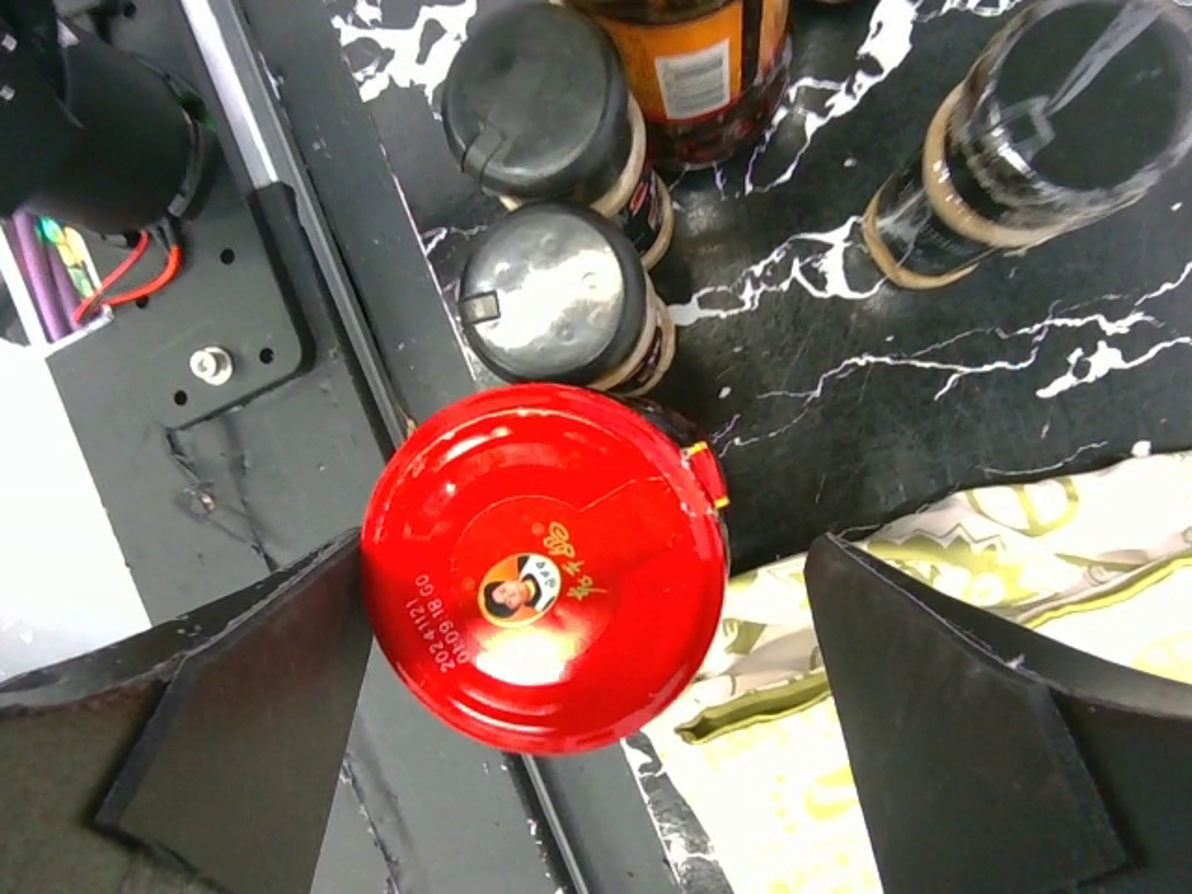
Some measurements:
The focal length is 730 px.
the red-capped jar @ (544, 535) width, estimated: 6 centimeters
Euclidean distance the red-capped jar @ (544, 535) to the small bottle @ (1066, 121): 12 centimeters
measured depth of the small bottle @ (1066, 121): 13 centimeters
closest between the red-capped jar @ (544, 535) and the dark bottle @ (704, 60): The red-capped jar
